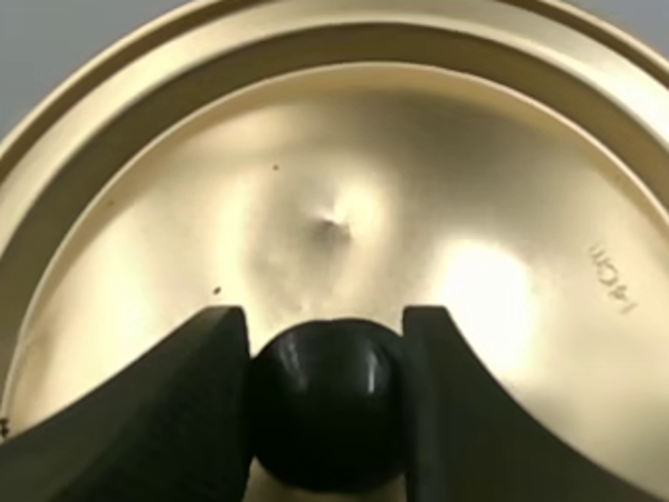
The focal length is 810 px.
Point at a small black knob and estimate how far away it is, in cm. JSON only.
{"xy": [323, 385], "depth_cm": 11.5}
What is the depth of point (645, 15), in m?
0.34
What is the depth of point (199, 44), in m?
0.15
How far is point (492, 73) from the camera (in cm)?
15.3
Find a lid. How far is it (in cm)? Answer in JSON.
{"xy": [360, 139], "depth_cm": 15.3}
